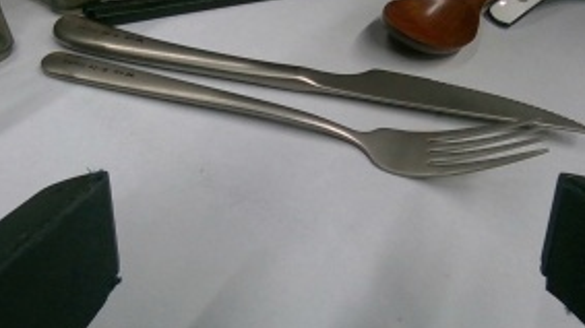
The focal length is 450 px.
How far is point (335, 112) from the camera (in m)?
0.186
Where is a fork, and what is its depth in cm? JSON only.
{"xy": [416, 153], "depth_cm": 17.5}
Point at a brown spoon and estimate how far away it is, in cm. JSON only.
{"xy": [430, 21], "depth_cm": 21.9}
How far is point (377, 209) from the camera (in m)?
0.160
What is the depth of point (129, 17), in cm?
20.4
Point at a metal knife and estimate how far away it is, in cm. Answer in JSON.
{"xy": [379, 85], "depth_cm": 19.4}
